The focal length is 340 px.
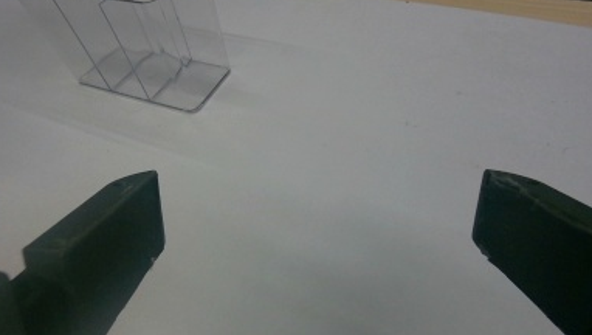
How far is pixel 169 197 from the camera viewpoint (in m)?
0.208

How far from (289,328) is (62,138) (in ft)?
0.710

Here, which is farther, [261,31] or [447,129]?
[261,31]

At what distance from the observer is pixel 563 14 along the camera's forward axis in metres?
0.335

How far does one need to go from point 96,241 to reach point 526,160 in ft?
0.758

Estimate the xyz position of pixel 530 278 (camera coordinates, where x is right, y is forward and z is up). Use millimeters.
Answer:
(52, 75, -24)

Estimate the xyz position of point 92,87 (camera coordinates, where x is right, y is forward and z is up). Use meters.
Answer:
(-0.176, 0.283, 0.069)

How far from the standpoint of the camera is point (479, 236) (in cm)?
8.9

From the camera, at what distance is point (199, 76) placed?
282 mm

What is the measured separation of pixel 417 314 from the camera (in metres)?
0.160

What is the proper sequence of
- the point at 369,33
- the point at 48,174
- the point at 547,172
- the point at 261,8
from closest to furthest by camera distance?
the point at 547,172 < the point at 48,174 < the point at 369,33 < the point at 261,8

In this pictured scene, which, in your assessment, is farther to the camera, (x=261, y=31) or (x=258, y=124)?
(x=261, y=31)

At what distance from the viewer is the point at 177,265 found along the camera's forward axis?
0.181 metres

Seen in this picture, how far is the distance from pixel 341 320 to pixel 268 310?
0.035 metres

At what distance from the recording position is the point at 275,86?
0.877 feet

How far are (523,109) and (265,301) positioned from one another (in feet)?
0.698

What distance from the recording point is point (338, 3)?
338 millimetres

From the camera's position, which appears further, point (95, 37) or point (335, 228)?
point (95, 37)

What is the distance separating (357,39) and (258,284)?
226mm

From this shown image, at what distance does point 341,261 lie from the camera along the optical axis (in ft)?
0.582

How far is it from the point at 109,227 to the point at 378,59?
25.8 centimetres

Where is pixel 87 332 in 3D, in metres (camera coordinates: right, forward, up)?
(-0.039, 0.062, -0.031)

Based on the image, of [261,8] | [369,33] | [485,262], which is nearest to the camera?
[485,262]
